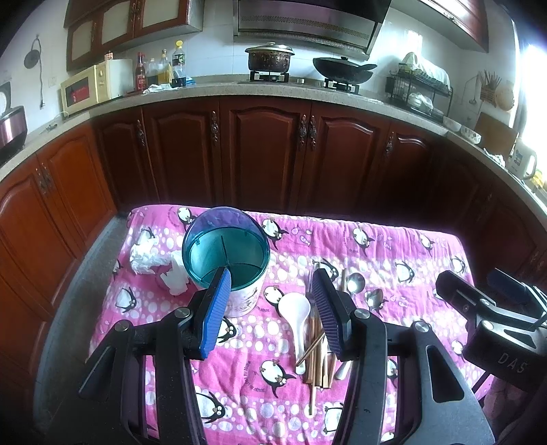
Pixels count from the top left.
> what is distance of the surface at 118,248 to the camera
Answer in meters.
1.039
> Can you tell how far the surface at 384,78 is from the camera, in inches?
42.3
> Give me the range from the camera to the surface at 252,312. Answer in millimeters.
335
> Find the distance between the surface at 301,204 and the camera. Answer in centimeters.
114.5
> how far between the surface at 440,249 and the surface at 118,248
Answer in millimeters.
1509
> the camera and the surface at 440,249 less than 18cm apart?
no
